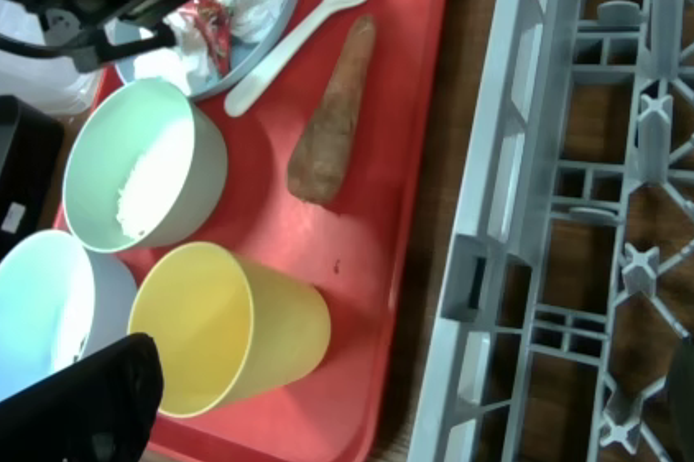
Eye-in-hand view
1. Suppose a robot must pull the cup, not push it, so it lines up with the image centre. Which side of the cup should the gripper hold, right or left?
right
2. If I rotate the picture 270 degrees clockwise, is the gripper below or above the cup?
above
